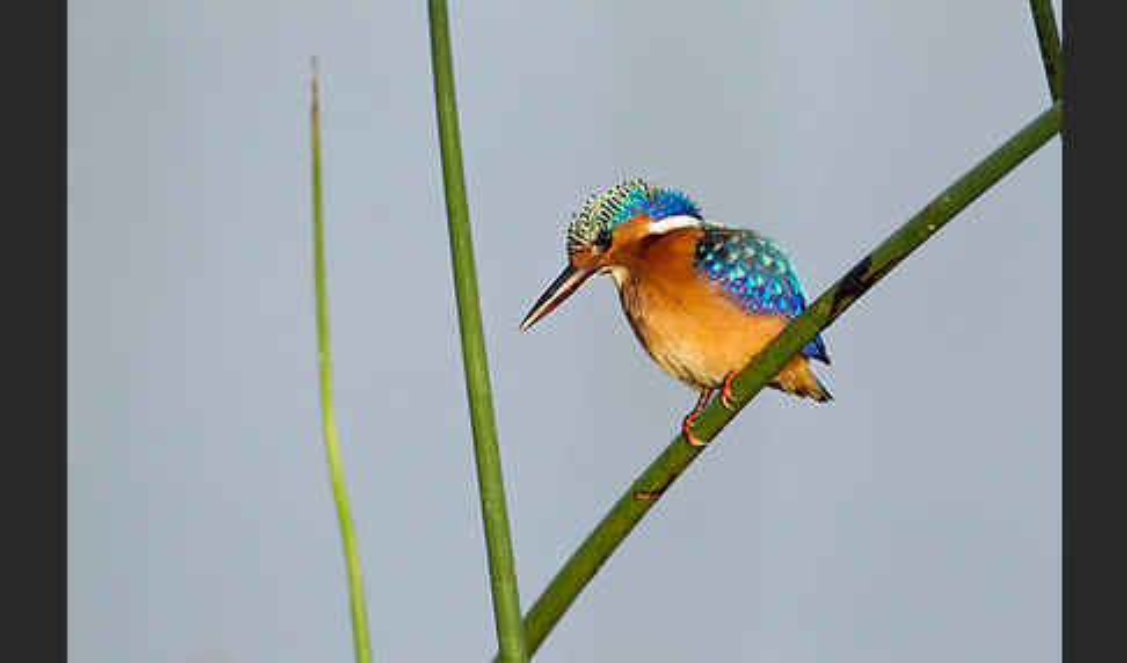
Q1. How far is the kingfisher at pixel <687, 290> from where the picture was taken? No need to be exact.
A1. 602 mm.

Q2. Judging by the image, how wide do you think the kingfisher at pixel <687, 290> is? No need to be exact.
A2. 44 mm.

